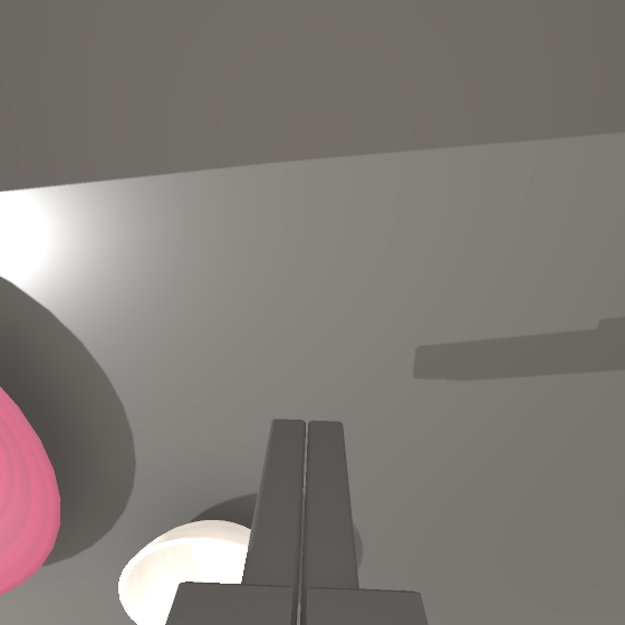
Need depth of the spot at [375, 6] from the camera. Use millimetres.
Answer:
115 millimetres.
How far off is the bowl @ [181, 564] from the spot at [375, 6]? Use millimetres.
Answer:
263 millimetres.
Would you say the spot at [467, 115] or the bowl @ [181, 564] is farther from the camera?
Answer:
The bowl @ [181, 564].
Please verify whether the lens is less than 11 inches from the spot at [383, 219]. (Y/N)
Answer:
Y.
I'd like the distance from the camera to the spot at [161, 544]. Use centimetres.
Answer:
16.7 centimetres.
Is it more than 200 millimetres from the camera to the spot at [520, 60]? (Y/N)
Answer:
N.
